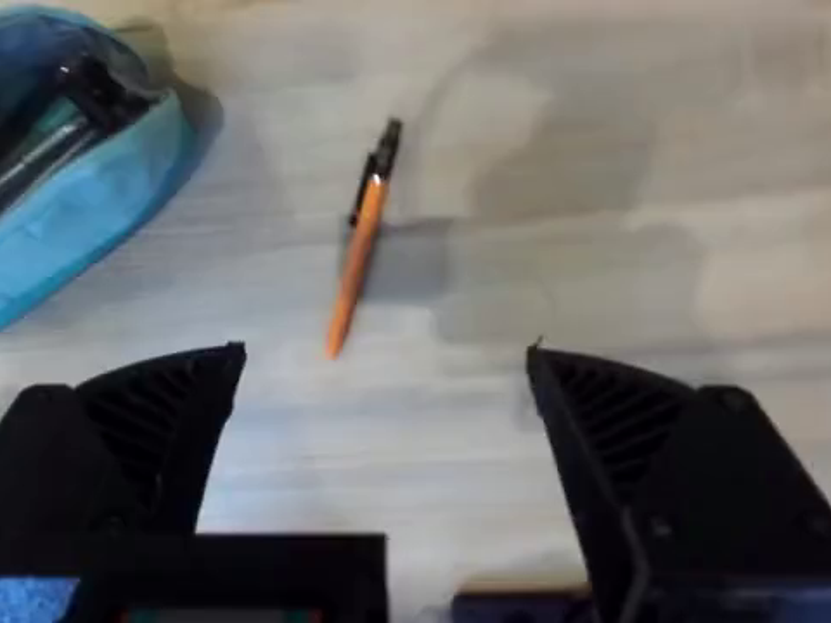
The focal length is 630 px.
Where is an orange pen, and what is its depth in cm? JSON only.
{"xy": [380, 161], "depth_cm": 34.8}
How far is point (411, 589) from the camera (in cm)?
42.5
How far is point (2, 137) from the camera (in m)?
0.346
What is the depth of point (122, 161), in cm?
29.4
